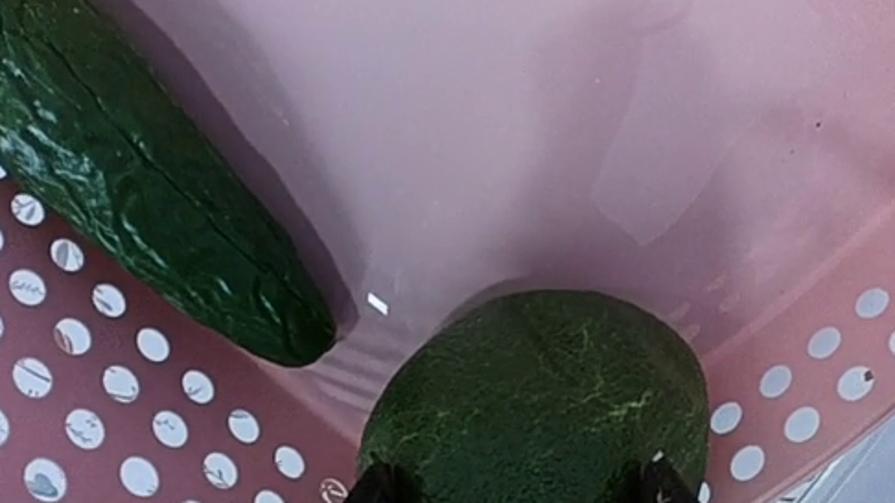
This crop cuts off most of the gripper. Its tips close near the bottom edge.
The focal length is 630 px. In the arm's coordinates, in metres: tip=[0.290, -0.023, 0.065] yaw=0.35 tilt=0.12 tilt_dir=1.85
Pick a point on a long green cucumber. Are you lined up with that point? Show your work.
Long green cucumber: at (26, 61)
Where the gripper would land: (519, 488)
Offset right in the picture ≈ -0.091 m
Offset up in the picture ≈ 0.071 m
Picture right, in the arm's axes = (cos(yaw), sin(yaw)) = (cos(0.35), sin(0.35)) = (0.939, 0.343)
Picture up, in the arm's axes = (-sin(yaw), cos(yaw)) = (-0.343, 0.939)
Move = offset right * picture right + offset up * picture up = -0.091 * (0.939, 0.343) + 0.071 * (-0.343, 0.939) = (-0.110, 0.035) m
New position = tip + move = (0.290, -0.023) + (-0.110, 0.035) = (0.180, 0.012) m
Distance to move = sqrt((-0.110)^2 + 0.035^2) = 0.115 m
Lined up (within 0.02 m)? 0.115 >= 0.02, so no
